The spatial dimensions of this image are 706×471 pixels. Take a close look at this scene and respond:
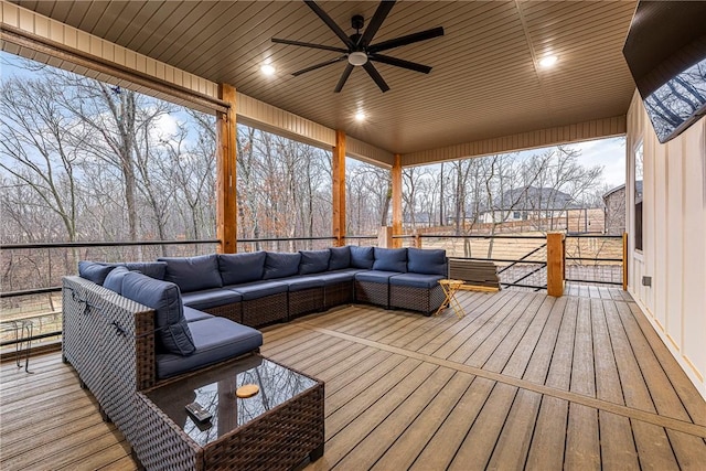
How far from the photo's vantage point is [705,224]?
210 cm

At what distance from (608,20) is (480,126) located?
320cm

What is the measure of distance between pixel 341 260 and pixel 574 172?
322 inches

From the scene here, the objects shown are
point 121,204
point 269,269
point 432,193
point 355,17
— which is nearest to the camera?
point 355,17

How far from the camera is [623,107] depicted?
5.20m

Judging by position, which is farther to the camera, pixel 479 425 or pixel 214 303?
pixel 214 303

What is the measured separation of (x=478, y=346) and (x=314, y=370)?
1631mm

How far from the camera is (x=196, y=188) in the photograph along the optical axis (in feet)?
22.1

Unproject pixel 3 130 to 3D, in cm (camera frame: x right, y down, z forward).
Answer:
(-463, -139, 403)

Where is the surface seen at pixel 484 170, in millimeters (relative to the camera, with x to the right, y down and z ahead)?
(4449, -2196, 10250)

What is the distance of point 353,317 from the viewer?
13.4 ft

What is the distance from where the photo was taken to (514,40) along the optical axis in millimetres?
3301

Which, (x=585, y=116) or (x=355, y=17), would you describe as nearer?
(x=355, y=17)

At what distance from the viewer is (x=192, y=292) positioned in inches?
134

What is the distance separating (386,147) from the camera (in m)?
7.73

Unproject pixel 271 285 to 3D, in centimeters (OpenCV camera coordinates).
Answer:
(-101, 62, 379)

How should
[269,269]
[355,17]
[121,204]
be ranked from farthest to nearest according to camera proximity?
[121,204] > [269,269] > [355,17]

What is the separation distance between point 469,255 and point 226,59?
28.5 feet

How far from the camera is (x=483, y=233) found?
1045 cm

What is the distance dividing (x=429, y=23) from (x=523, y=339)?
3395 millimetres

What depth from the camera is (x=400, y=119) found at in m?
5.82

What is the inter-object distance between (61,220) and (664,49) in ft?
23.1

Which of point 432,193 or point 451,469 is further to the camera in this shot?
point 432,193
